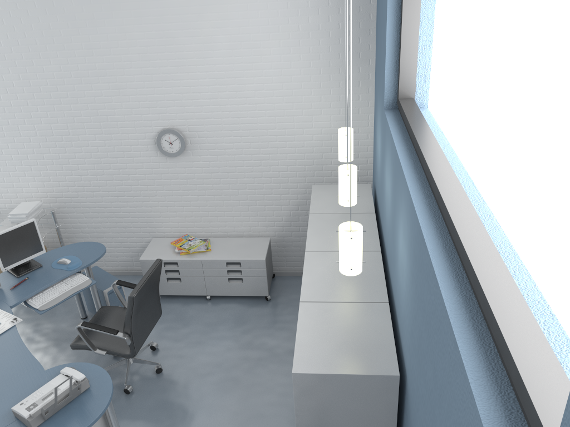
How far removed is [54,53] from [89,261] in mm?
1884

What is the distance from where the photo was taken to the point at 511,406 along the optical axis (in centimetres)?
115

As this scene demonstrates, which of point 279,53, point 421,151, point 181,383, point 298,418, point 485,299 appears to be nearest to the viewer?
point 485,299

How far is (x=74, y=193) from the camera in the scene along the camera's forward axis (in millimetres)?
5036

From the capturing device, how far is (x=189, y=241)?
4.90 meters

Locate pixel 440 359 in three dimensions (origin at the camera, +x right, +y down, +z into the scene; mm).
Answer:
(495, 465, 1570)

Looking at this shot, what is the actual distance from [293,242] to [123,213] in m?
1.78

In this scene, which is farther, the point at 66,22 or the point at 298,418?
the point at 66,22

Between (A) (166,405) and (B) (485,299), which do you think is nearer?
(B) (485,299)

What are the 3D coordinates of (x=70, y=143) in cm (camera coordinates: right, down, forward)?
(-207, -68, 478)

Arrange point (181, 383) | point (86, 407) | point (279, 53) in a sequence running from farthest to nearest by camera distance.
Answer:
point (279, 53), point (181, 383), point (86, 407)

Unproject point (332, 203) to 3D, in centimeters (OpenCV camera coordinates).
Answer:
(39, -8, 409)

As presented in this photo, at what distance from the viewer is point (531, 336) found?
1.22m

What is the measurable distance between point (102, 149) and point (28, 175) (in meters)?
0.88

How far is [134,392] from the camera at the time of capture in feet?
12.8

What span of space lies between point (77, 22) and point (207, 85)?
121cm

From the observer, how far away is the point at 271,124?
4.51 metres

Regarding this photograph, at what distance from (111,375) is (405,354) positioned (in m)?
2.69

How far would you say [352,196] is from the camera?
10.5 ft

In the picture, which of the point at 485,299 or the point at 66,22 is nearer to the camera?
the point at 485,299

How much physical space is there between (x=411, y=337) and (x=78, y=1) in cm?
384

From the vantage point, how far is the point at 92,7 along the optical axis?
4.19 metres

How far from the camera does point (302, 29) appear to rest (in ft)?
13.5
